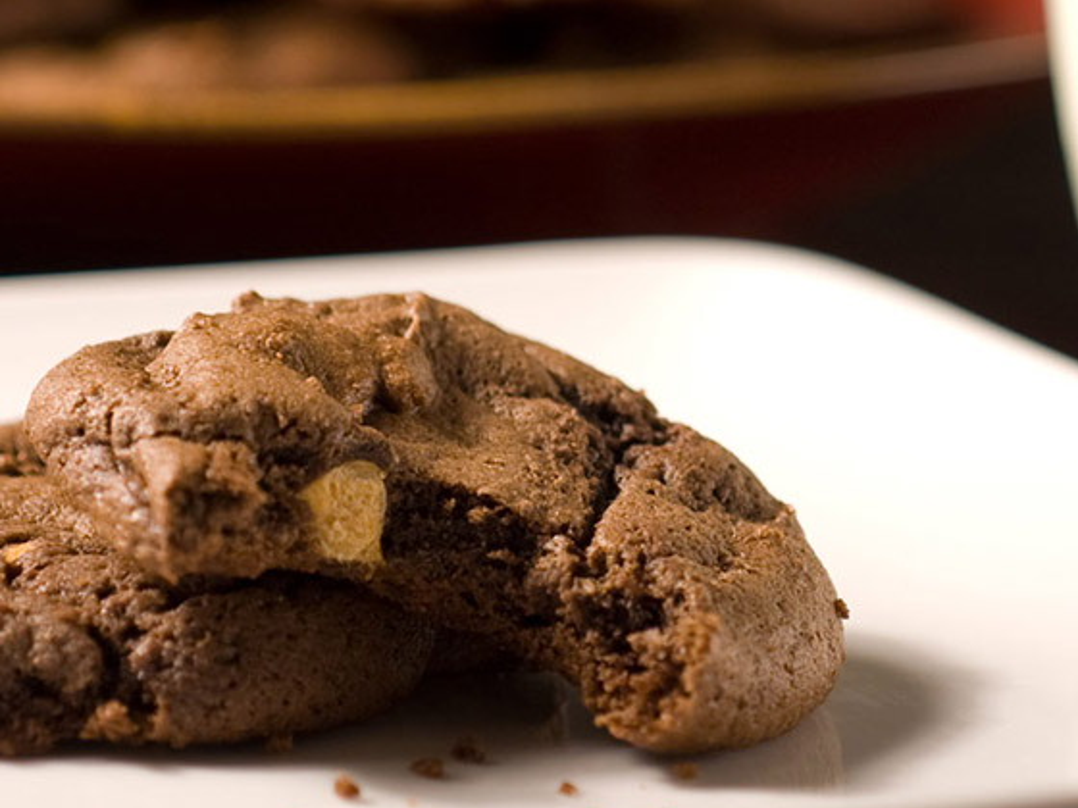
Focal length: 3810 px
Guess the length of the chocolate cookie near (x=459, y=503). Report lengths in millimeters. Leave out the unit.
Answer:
72
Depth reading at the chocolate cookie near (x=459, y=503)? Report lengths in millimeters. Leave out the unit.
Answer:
335
